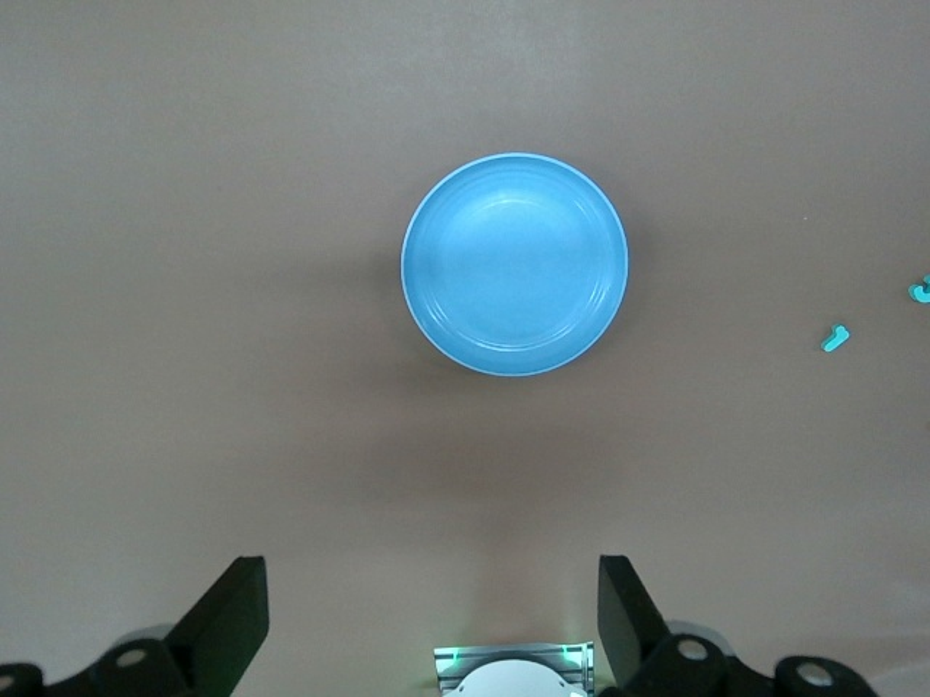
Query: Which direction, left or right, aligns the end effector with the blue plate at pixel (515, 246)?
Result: Right
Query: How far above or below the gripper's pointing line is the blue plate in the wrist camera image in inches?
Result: Up by 5.1 inches
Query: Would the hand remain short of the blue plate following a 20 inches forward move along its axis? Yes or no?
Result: No
